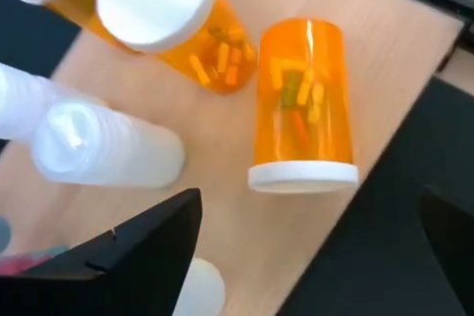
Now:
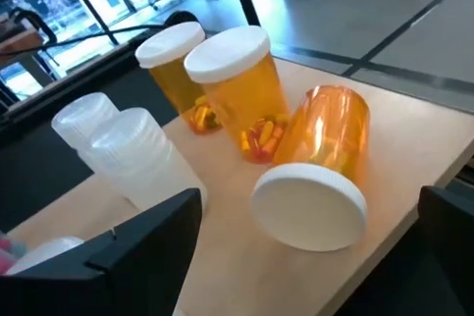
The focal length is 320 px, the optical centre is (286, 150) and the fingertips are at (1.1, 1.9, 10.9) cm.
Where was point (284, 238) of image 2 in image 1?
[279, 191]
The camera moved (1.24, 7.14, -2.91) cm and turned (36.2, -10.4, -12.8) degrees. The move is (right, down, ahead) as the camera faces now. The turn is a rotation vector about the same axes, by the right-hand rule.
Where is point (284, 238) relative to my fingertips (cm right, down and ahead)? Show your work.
Match in image 1: (279, 191)
Lens distortion: small
Corrected for the turn = (279, 191) rotated by (-36.2, 10.4, 12.8) degrees = (306, 458)
Disparity in y = 458 − 238 = 220 px
Pixels from centre = 458 − 150 = 308 px
Depth = (focal length × move down − pixels from centre × move ahead) / disparity = (320 × 7.14 − 308 × (-2.91)) / 220 = (2284.8 − (-896.28)) / 220 = 3181.08 / 220 = 14.5 cm
Right of the camera = (x − centre x) × depth / focal length = (284 − 286) × 14.5 / 320 = -0.1 cm
Down from the camera = (y − centre y) × depth / focal length = (238 − 150) × 14.5 / 320 = 4.0 cm
Offset = (right, down, depth) − fingertips = (-0.1, 4.0, 14.5) − (1.1, 1.9, 10.9) = (-1.2, 2.1, 3.6) cm
Would closing now pinch that exact spot? no
